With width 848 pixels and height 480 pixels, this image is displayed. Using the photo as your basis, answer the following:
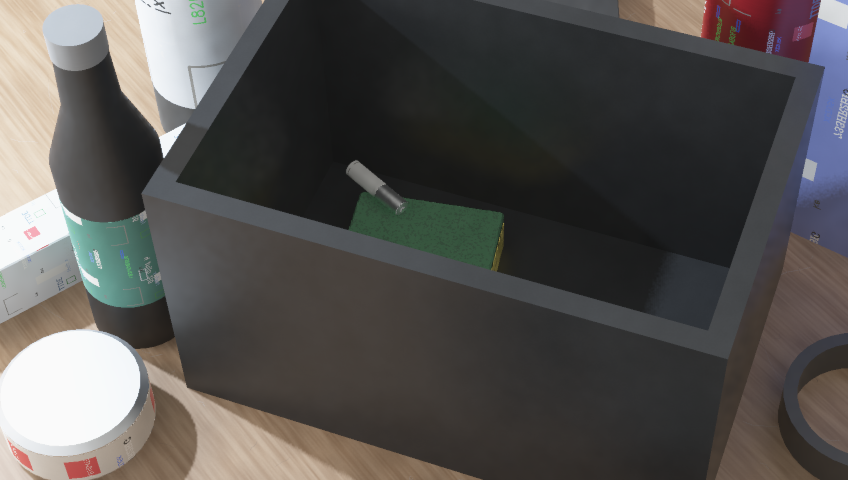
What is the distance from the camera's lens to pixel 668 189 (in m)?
1.01

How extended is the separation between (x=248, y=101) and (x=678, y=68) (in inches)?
9.14

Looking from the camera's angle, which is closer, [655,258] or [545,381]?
[545,381]

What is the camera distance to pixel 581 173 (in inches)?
40.38

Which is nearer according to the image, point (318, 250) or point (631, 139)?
point (318, 250)

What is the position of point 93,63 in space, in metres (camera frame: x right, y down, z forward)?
(-0.164, -0.088, 0.863)

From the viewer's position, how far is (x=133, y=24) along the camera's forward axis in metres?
1.19

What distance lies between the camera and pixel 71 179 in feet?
2.99

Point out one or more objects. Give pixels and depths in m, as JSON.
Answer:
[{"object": "can", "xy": [76, 405], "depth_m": 0.952}]

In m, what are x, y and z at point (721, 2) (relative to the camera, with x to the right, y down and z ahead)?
(0.174, -0.139, 1.018)

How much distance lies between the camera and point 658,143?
982mm

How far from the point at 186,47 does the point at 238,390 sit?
214mm

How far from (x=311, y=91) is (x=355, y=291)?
204mm

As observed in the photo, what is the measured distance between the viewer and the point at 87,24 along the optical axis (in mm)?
859

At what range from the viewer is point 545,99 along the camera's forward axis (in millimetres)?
990

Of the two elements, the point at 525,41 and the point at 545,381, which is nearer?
the point at 545,381

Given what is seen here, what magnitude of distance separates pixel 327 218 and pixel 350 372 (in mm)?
175

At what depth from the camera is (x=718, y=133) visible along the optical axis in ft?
3.15
